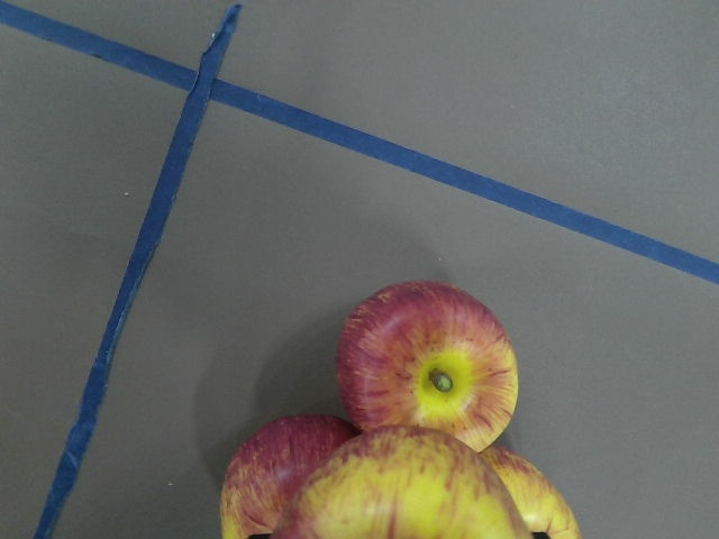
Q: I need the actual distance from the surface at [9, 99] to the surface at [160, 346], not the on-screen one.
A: 12.7 cm.
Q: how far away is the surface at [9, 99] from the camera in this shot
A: 22.8 cm.
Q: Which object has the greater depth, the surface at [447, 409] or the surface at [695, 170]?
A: The surface at [695, 170].
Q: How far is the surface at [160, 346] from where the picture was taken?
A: 23.5 cm.
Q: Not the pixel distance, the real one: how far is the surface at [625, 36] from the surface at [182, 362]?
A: 26.1 cm.
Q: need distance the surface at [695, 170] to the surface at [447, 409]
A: 18.0 cm.
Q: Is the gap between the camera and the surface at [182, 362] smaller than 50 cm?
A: Yes.
